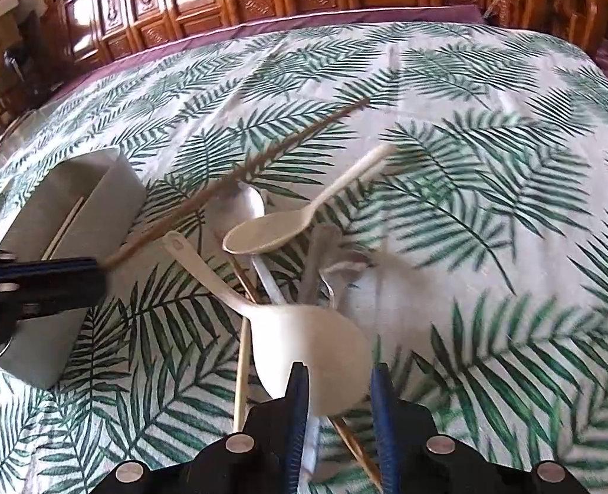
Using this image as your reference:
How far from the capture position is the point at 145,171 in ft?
1.145

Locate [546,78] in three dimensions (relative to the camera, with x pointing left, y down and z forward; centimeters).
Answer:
(-28.7, -21.8, 33.9)

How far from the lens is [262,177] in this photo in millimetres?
293

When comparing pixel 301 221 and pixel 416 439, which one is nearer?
pixel 416 439

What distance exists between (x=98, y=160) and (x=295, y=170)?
195 millimetres

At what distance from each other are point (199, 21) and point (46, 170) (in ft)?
3.478

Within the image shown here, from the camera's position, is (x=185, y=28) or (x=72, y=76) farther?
(x=72, y=76)

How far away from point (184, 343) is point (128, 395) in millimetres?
51

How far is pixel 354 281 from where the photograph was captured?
21.0cm

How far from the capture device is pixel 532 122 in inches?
11.05

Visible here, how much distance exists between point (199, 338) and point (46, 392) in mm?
141

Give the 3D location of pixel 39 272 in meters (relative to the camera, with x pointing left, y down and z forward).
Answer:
(0.111, 0.007, 0.123)

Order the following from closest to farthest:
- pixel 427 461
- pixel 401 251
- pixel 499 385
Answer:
pixel 427 461
pixel 499 385
pixel 401 251

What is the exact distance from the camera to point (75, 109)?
62.8 cm

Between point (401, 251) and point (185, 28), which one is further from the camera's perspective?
point (185, 28)

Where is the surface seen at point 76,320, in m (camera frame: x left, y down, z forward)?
(0.173, 0.049, 0.231)

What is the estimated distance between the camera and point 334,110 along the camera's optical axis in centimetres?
34.0

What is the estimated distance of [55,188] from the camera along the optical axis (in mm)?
316

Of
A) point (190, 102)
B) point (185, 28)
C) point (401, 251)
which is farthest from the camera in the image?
point (185, 28)

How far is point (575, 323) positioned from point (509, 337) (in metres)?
0.045

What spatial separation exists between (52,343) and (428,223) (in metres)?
0.273

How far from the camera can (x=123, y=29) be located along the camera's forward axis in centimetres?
126.8

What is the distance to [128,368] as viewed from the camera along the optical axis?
20.5cm
